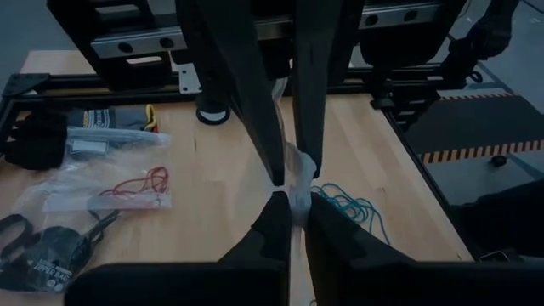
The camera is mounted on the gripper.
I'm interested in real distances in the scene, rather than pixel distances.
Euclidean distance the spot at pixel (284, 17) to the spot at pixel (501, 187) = 1.821 m
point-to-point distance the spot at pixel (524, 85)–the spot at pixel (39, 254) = 2.903 m
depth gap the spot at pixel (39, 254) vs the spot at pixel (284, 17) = 0.194 m
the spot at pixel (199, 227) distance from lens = 0.408 m
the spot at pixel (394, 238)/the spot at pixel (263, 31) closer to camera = the spot at pixel (263, 31)
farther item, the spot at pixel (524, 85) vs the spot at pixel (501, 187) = the spot at pixel (524, 85)
